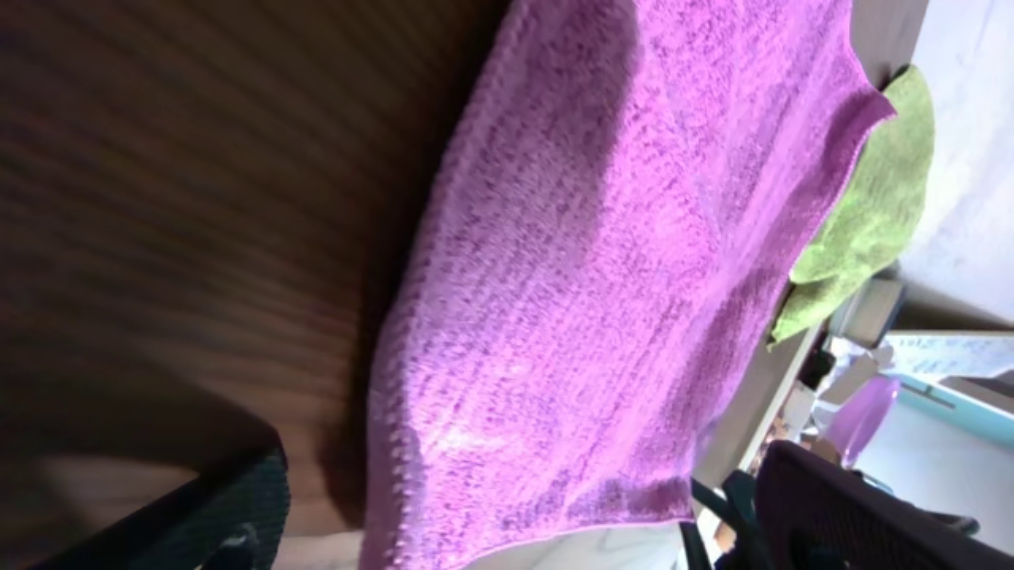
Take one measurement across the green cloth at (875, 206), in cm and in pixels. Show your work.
Physical size: about 24.6 cm
Opposite edges: (815, 324), (931, 98)
Size in the image = sqrt((931 - 815)^2 + (324 - 98)^2) = 254 px
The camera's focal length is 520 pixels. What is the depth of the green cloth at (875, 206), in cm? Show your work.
Depth = focal length * physical size / size in the image = 520 * 24.6 / 254 = 50.4 cm
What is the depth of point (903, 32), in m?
0.453
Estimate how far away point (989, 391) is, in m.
1.765
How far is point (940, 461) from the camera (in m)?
2.211
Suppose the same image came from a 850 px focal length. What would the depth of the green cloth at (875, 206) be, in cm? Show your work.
Depth = focal length * physical size / size in the image = 850 * 24.6 / 254 = 82.3 cm
